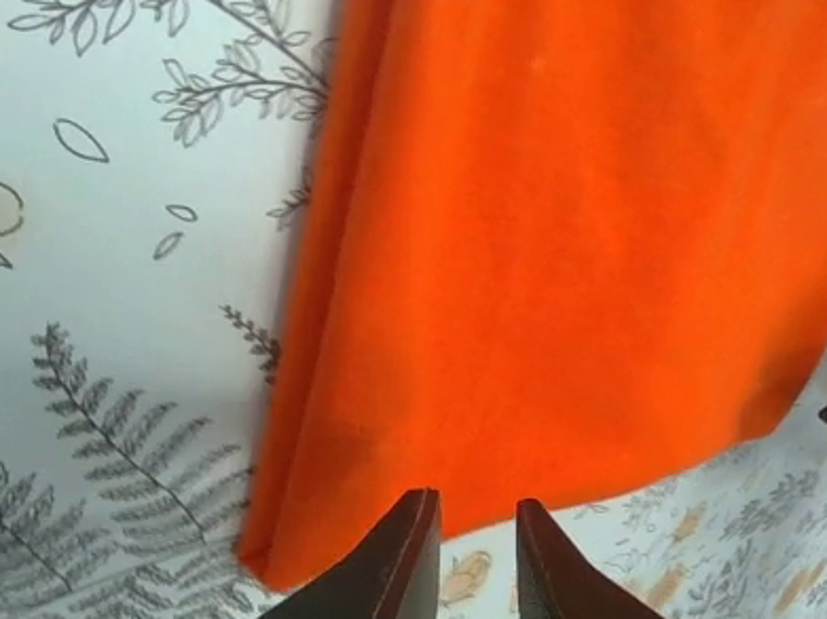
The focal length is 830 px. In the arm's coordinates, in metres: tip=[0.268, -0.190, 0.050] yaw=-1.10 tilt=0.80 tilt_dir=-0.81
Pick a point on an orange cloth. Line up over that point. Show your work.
Orange cloth: at (629, 121)
Where the gripper would land: (371, 436)
Offset right in the image ≈ 0.070 m
Offset up in the image ≈ 0.047 m
Image right, in the arm's axes = (cos(yaw), sin(yaw)) = (cos(-1.10), sin(-1.10)) = (0.454, -0.891)
Image up, in the arm's axes = (-sin(yaw), cos(yaw)) = (0.891, 0.454)
Move = offset right × image right + offset up × image up = 0.070 × (0.454, -0.891) + 0.047 × (0.891, 0.454) = (0.074, -0.041) m
Goal = tip + move = (0.268, -0.190) + (0.074, -0.041) = (0.342, -0.231) m
Length of the move = √(0.074² + (-0.041)²) = 0.085 m
Lined up to begin with (within 0.02 m)? 0.085 ≥ 0.02, so no
